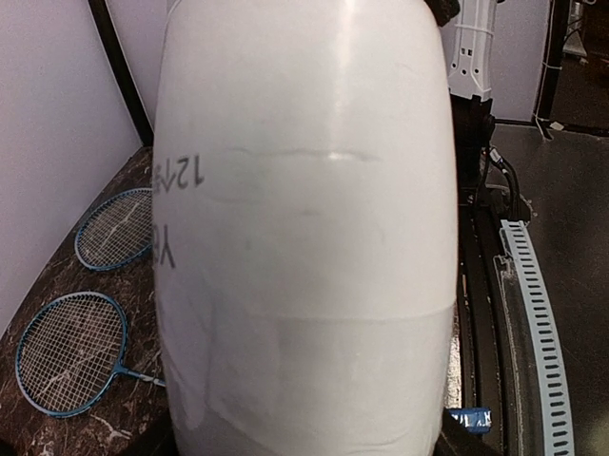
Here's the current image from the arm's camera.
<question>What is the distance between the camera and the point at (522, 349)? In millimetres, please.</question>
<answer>The depth is 281mm.</answer>
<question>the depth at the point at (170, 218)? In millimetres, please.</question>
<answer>Approximately 53mm.</answer>
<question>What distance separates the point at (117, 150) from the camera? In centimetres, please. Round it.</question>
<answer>About 75cm from the camera.</answer>
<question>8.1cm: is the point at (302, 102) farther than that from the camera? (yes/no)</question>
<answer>No.</answer>
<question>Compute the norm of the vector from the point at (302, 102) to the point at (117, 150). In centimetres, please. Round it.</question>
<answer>It's about 87cm.</answer>
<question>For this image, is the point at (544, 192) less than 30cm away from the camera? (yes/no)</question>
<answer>No.</answer>
